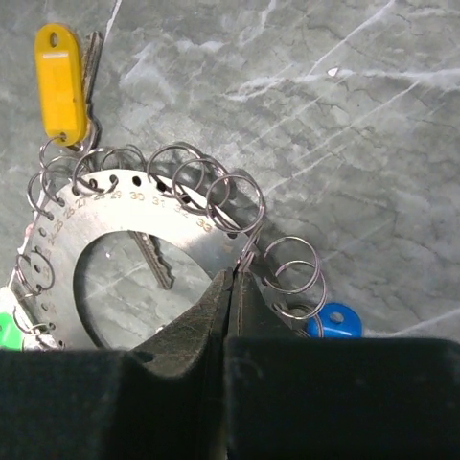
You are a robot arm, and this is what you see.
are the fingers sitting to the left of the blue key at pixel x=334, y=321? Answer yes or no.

Yes.

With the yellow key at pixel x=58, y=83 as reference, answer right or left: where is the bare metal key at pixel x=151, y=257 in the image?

Right.

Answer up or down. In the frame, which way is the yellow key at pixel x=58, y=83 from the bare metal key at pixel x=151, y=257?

Up.

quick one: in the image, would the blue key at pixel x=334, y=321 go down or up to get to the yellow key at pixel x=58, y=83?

Up.

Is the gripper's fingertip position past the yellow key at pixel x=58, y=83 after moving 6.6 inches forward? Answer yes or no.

Yes.

